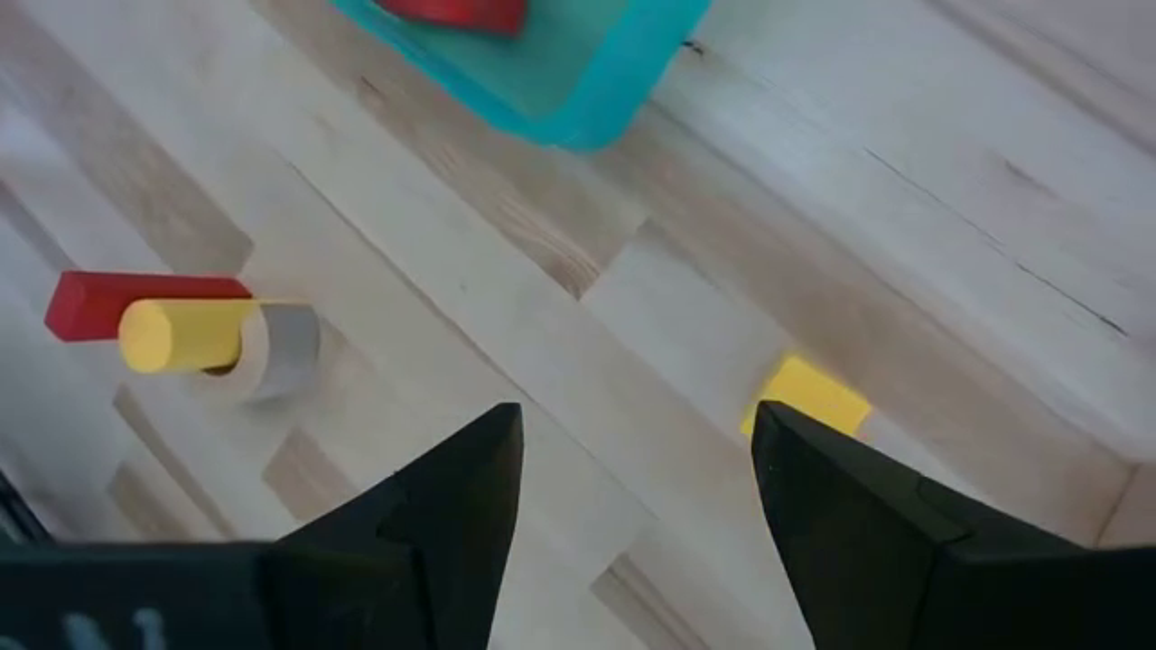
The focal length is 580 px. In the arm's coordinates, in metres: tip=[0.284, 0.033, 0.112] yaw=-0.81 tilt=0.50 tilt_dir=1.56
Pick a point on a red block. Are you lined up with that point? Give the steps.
Red block: at (94, 297)
Going straight down, the gripper lands at: (732, 372)
Offset right in the image ≈ -0.228 m
Offset up in the image ≈ 0.028 m
Image right, in the arm's axes = (cos(yaw), sin(yaw)) = (cos(-0.81), sin(-0.81)) = (0.689, -0.724)
Image up, in the arm's axes = (-sin(yaw), cos(yaw)) = (0.724, 0.689)
Move = offset right · image right + offset up · image up = -0.228 · (0.689, -0.724) + 0.028 · (0.724, 0.689) = (-0.137, 0.184) m
Goal = tip + move = (0.284, 0.033) + (-0.137, 0.184) = (0.147, 0.217) m
Length of the move = √((-0.137)² + 0.184²) = 0.229 m
Lined up (within 0.02 m)? 0.229 ≥ 0.02, so no
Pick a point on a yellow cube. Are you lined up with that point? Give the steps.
Yellow cube: at (801, 387)
Going straight down, the gripper lands at: (732, 372)
Offset right in the image ≈ 0.024 m
Offset up in the image ≈ -0.004 m
Image right, in the arm's axes = (cos(yaw), sin(yaw)) = (cos(-0.81), sin(-0.81)) = (0.689, -0.724)
Image up, in the arm's axes = (-sin(yaw), cos(yaw)) = (0.724, 0.689)
Move = offset right · image right + offset up · image up = 0.024 · (0.689, -0.724) + (-0.004) · (0.724, 0.689) = (0.014, -0.020) m
Goal = tip + move = (0.284, 0.033) + (0.014, -0.020) = (0.298, 0.013) m
Length of the move = √(0.014² + (-0.020)²) = 0.024 m
Lined up (within 0.02 m)? 0.024 ≥ 0.02, so no
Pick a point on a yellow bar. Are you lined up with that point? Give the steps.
Yellow bar: at (177, 333)
Going straight down, the gripper lands at: (732, 372)
Offset right in the image ≈ -0.203 m
Offset up in the image ≈ 0.014 m
Image right, in the arm's axes = (cos(yaw), sin(yaw)) = (cos(-0.81), sin(-0.81)) = (0.689, -0.724)
Image up, in the arm's axes = (-sin(yaw), cos(yaw)) = (0.724, 0.689)
Move = offset right · image right + offset up · image up = -0.203 · (0.689, -0.724) + 0.014 · (0.724, 0.689) = (-0.130, 0.157) m
Goal = tip + move = (0.284, 0.033) + (-0.130, 0.157) = (0.154, 0.190) m
Length of the move = √((-0.130)² + 0.157²) = 0.204 m
Lined up (within 0.02 m)? 0.204 ≥ 0.02, so no
